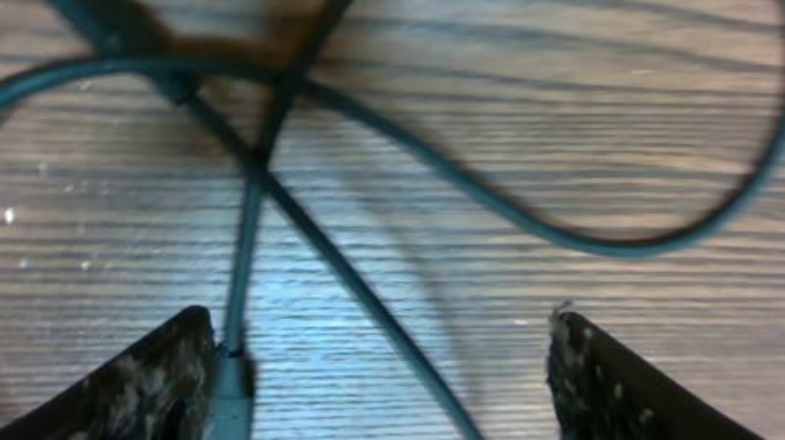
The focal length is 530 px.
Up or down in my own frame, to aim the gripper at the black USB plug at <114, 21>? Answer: up
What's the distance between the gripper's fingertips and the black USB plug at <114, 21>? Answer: about 83 millimeters
